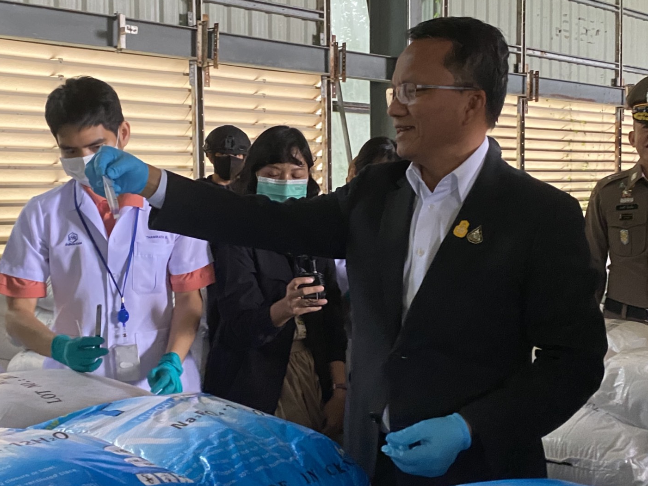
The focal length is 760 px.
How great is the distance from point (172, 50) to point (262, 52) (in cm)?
79

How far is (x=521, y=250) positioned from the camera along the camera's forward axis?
132cm

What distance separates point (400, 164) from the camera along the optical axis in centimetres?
157

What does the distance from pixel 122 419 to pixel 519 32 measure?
746 cm

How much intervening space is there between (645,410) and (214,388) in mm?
1234

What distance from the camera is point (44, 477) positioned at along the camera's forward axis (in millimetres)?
1104

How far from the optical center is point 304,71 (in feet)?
19.8

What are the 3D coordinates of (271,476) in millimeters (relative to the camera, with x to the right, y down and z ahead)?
(-92, 408, 1332)

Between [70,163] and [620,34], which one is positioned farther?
[620,34]

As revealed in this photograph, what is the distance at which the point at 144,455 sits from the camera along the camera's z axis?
4.32 feet

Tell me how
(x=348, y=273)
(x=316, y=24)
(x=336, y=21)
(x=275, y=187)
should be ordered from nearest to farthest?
(x=348, y=273)
(x=275, y=187)
(x=316, y=24)
(x=336, y=21)

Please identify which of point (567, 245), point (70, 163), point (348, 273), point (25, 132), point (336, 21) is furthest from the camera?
point (336, 21)

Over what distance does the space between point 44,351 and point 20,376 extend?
0.62ft

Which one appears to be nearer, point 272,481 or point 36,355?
point 272,481

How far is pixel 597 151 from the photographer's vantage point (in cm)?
961

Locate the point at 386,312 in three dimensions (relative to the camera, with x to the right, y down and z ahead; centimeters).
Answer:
(12, 13, 141)

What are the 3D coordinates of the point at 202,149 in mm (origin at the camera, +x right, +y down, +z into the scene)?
(-879, -675, 5499)

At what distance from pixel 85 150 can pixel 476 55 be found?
1040 mm

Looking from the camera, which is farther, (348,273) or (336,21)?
(336,21)

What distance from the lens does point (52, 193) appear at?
205 cm

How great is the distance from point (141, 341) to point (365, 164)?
1788 mm

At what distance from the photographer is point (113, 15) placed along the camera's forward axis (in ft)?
15.7

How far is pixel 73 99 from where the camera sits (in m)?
1.93
